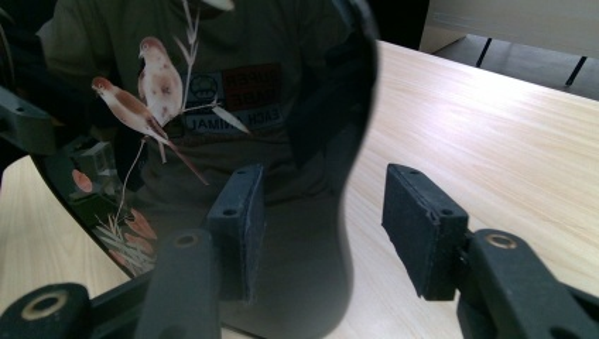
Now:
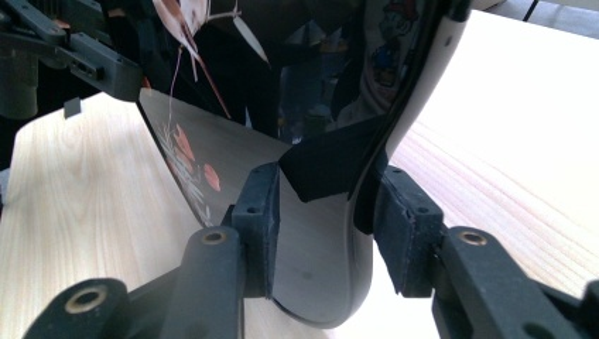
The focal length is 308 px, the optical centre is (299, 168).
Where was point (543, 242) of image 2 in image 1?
hidden
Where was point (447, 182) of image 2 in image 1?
hidden
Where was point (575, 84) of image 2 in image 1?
[503, 117]
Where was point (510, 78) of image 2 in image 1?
[453, 113]
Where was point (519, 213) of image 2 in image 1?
hidden
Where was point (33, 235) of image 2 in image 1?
[22, 267]
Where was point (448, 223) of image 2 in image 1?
hidden
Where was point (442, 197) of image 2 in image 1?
hidden
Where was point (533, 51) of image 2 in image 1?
[471, 90]
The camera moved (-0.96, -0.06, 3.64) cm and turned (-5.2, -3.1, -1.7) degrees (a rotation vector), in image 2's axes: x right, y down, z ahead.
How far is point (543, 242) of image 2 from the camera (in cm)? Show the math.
Match in image 1: hidden, so can't triangulate
Depth by eye ≈ 19.1 cm
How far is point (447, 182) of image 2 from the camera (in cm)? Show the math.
Match in image 1: hidden, so can't triangulate
Depth by eye ≈ 23.3 cm
